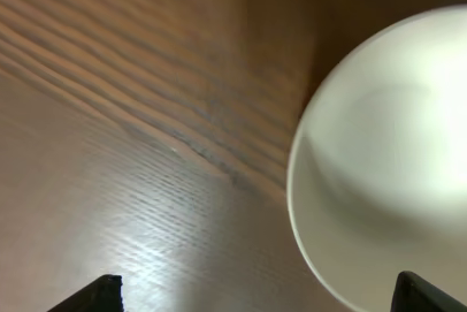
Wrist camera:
Left of the end effector or right of it, where's the white bowl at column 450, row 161?

right

how far forward along the gripper's axis is the white bowl relative to the finger tips
Report lengths in millimetres.

160mm

